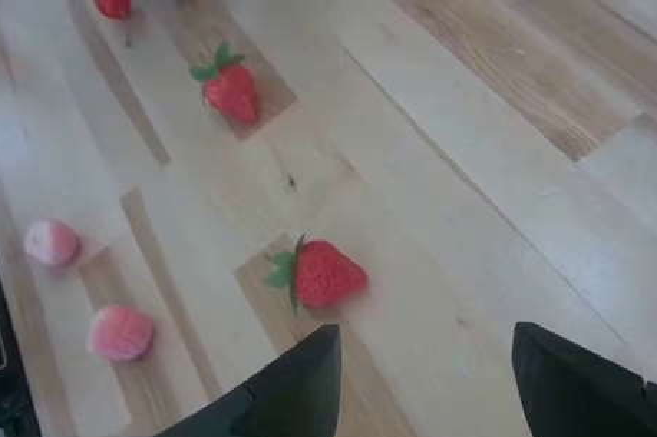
(1) How much should the hand move in the plane at right angles to the fingers to point right at the red toy strawberry at column 228, row 79?
(A) 10.6 cm to the right and 6.0 cm up (B) 10.6 cm to the left and 6.0 cm up (C) 10.6 cm to the left and 6.0 cm down (D) 10.6 cm to the right and 6.0 cm down
Solution: B
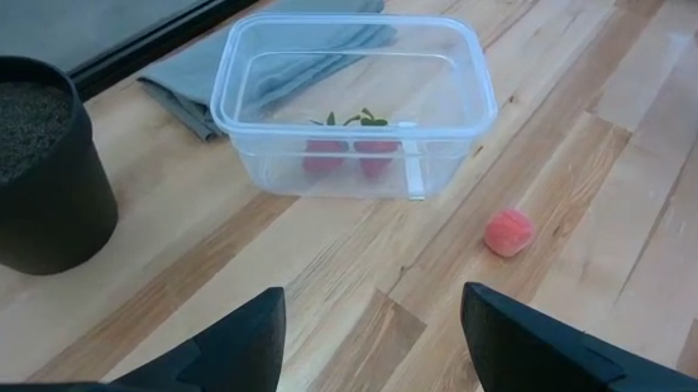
(2) How much should the hand move in the plane at right angles to the fingers to point right at the red strawberry at column 318, row 165?
(A) 2.1 cm to the right and 0.5 cm up (B) 2.1 cm to the left and 0.5 cm up
Solution: B
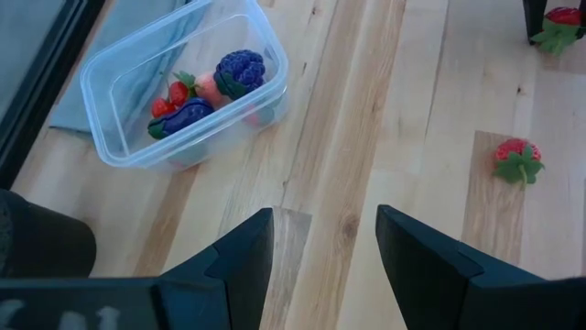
(3) How much should the hand move in the plane at right angles to the fingers to point right at the tupperware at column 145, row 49?
(A) 15.7 cm to the right and 6.6 cm up (B) 15.7 cm to the right and 6.6 cm down (C) 15.7 cm to the left and 6.6 cm down (D) 15.7 cm to the left and 6.6 cm up
Solution: D
